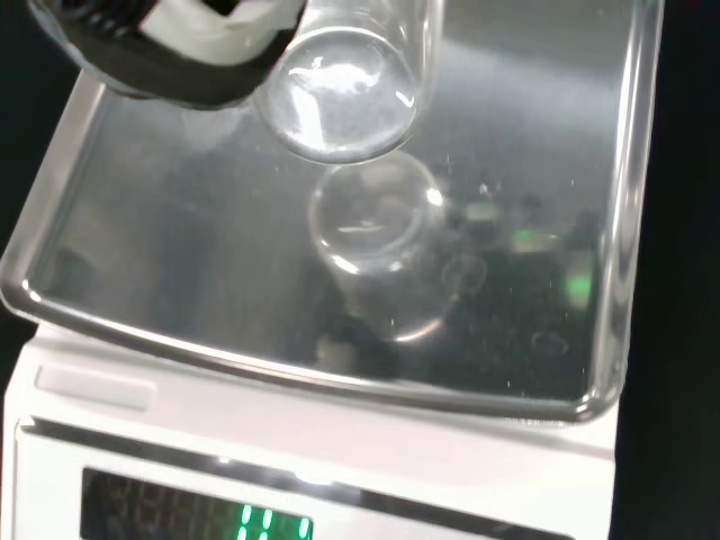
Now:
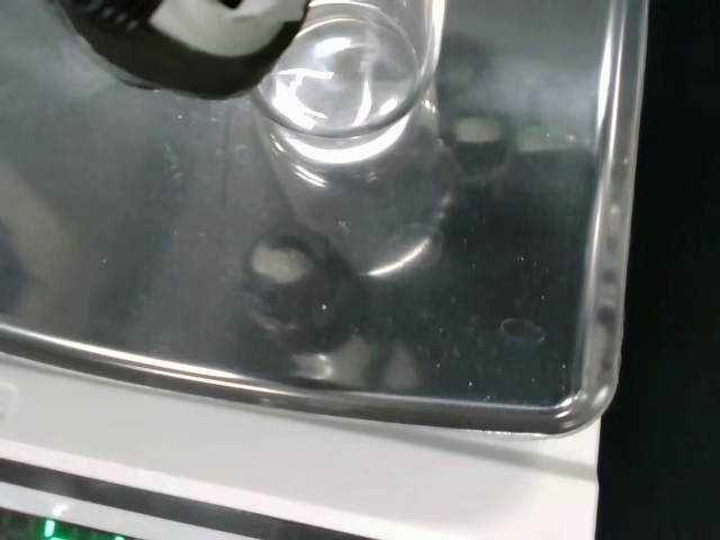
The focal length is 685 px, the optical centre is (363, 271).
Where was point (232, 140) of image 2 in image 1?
[316, 190]
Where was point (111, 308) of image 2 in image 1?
[228, 324]
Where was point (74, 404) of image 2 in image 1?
[198, 398]
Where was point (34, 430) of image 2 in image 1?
[167, 419]
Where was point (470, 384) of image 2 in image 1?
[509, 383]
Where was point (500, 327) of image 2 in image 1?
[531, 340]
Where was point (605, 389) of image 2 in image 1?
[615, 388]
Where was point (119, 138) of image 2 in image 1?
[229, 190]
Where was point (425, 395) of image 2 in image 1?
[473, 392]
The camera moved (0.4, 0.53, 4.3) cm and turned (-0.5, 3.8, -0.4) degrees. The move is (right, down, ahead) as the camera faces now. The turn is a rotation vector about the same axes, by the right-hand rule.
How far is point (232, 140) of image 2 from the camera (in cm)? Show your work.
Same point in image 1: (316, 190)
Lens distortion: small
Without the rotation = (316, 190) rotated by (0.5, -3.8, 0.4) degrees = (271, 183)
Disparity in y = 183 - 140 = 43 px
Pixels from centre = 183 - 271 = -88 px
Depth = (focal length * move down - pixels from centre * move ahead) / disparity = (685 * 0.53 - (-88) * 4.3) / 43 = (363.05 - (-378.4)) / 43 = 741.45 / 43 = 17.2 cm
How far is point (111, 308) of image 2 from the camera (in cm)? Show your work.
Same point in image 1: (228, 324)
Lens distortion: small
Without the rotation = (228, 324) rotated by (0.5, -3.8, 0.4) degrees = (180, 318)
Disparity in x = 180 - 111 = 69 px
Pixels from centre = 180 - 363 = -183 px
Depth = (focal length * move right - pixels from centre * move ahead) / disparity = (685 * 0.4 - (-183) * 4.3) / 69 = (274 - (-786.9)) / 69 = 1060.9 / 69 = 15.4 cm
